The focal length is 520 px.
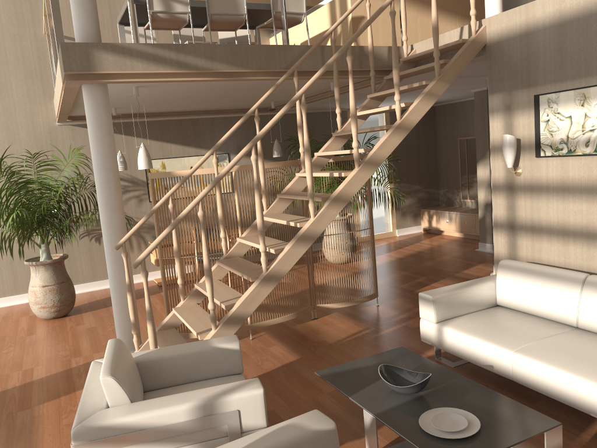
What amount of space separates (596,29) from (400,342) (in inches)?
110

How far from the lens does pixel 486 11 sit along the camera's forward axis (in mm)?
5959

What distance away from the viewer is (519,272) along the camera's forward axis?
3.88 meters

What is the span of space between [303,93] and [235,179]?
4.11 ft

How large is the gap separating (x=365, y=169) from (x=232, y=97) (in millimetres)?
3115

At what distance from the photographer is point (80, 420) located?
237 cm

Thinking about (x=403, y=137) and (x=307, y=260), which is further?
(x=307, y=260)

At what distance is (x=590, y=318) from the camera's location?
3.35 m

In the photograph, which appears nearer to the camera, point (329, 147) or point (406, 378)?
point (406, 378)

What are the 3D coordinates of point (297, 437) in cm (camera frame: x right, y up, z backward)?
(-1, -86, -208)

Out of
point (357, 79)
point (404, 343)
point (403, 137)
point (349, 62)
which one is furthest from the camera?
point (357, 79)

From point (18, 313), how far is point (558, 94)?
21.3 ft

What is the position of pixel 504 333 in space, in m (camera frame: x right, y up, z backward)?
(1.37, -0.73, -3.45)

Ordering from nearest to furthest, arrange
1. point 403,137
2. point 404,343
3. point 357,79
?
point 403,137
point 404,343
point 357,79

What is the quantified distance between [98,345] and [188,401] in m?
3.03

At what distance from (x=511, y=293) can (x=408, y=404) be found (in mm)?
1564

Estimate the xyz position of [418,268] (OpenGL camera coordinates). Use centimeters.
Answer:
(166, -61, -713)

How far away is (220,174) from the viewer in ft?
11.5

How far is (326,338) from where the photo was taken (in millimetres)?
4770

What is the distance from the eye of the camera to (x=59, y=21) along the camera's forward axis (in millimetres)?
4447

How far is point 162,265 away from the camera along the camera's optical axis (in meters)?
4.73

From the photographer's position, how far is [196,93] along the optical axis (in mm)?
5912

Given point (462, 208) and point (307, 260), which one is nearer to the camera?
point (307, 260)
